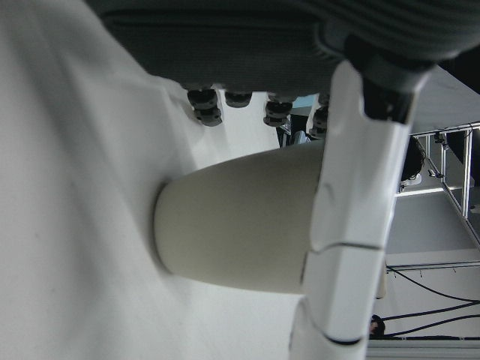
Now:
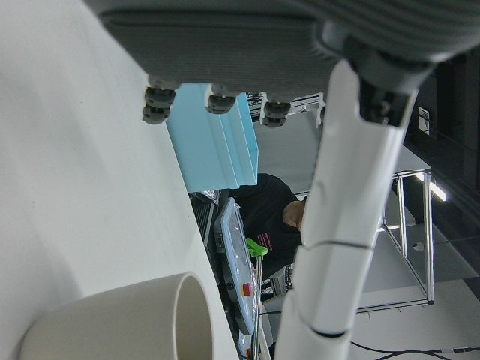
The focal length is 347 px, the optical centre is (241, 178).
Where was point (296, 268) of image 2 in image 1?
on the gripper
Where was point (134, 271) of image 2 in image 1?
hidden
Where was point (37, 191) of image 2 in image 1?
hidden
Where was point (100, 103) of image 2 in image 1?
out of view
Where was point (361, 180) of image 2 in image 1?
moved
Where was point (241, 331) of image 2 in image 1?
hidden
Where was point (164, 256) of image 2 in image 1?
hidden
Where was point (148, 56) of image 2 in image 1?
on the gripper
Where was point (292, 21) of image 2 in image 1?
on the gripper
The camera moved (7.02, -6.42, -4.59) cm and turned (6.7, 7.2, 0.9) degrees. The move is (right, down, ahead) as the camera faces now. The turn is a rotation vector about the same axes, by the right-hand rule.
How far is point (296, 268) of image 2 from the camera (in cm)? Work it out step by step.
Match in image 1: it moves with the camera, so can't triangulate
Depth by eye ≈ 10.2 cm
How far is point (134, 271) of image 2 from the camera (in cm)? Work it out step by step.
Match in image 1: hidden, so can't triangulate
Depth by eye ≈ 37.3 cm
